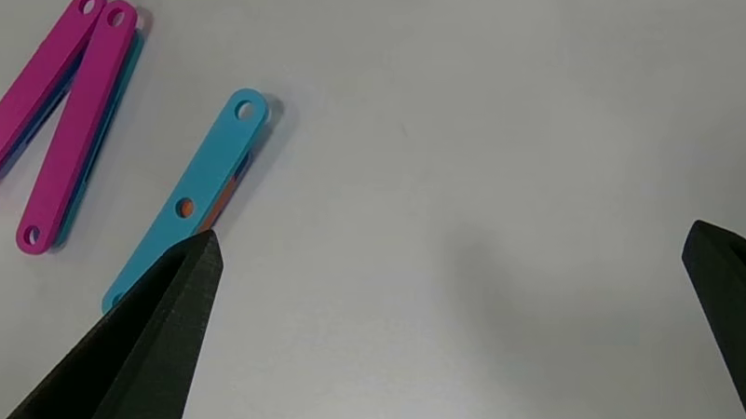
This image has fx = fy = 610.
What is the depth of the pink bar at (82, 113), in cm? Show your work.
Actual size ~ 12.8 cm
Endpoints: (30, 254), (125, 2)
Apparent size = sqrt((125 - 30)**2 + (254 - 2)**2) = 269 px
Distance from the camera = focal length * actual size / apparent size = 610 * 12.8 / 269 = 29.0 cm
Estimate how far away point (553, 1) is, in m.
0.249
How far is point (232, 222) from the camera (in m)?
0.270
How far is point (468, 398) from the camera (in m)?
0.231
